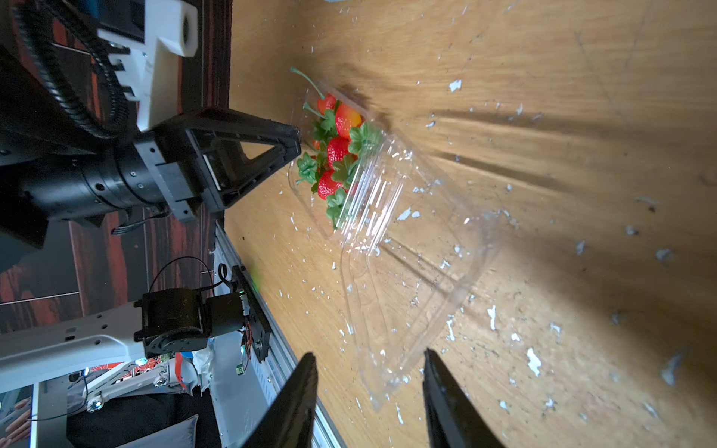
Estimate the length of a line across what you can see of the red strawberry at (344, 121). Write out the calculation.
Real span ≈ 2.0 cm
Edges: (338, 132), (353, 109)
Span in pixels = √((353 - 338)² + (132 - 109)²) = 27 px
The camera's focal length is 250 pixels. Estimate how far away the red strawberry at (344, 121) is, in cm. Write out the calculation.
Depth = focal length · real span / span in pixels = 250 · 2.0 / 27 = 18.5 cm
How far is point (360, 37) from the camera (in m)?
0.204
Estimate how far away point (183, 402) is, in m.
1.166
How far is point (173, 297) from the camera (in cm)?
37.9
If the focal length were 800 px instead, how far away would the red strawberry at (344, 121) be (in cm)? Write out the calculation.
Depth = focal length · real span / span in pixels = 800 · 2.0 / 27 = 59.3 cm
